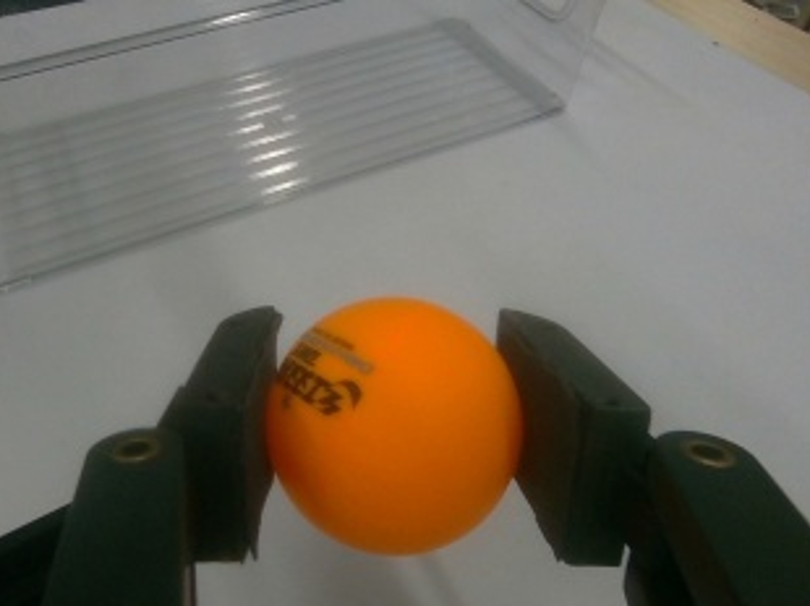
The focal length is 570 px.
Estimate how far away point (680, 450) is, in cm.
6.4
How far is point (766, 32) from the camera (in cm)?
33.5
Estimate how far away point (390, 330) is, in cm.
6.9
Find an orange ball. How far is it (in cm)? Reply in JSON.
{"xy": [393, 416], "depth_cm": 6.3}
